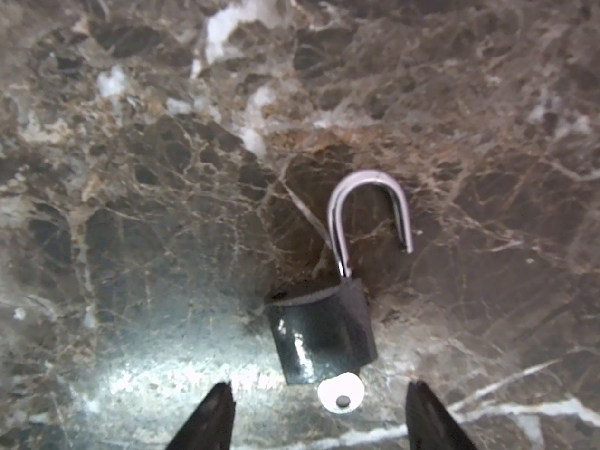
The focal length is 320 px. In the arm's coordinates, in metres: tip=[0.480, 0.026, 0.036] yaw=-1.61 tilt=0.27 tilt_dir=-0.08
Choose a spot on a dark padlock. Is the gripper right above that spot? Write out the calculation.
Dark padlock: pixel (318, 313)
Spot straight below the gripper: (313, 380)
Gap right in the picture ≈ 0.001 m
Gap up in the picture ≈ 0.022 m
Picture right, in the arm's axes = (cos(yaw), sin(yaw)) = (cos(-1.61), sin(-1.61)) = (-0.039, -0.999)
Picture up, in the arm's axes = (-sin(yaw), cos(yaw)) = (0.999, -0.039)
Move = gap right × picture right + gap up × picture up = 0.001 × (-0.039, -0.999) + 0.022 × (0.999, -0.039) = (0.022, -0.002) m
Target = tip + move = (0.480, 0.026) + (0.022, -0.002) = (0.502, 0.024) m
Distance to move = √(0.022² + (-0.002)²) = 0.022 m
Lined up (within 0.02 m)? 0.022 ≥ 0.02, so no
